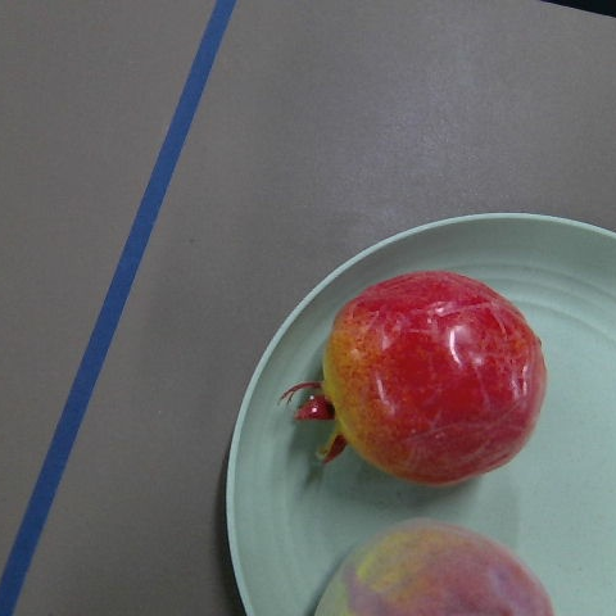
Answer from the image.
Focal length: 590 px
The fruit located at x=434, y=384 width? (Unit: cm)
=> ~7.6 cm
The plate is how far from the camera? (Unit: cm)
=> ~24.3 cm
Distance of the fruit located at x=434, y=384 from the lens? (Unit: cm)
=> ~19.1 cm
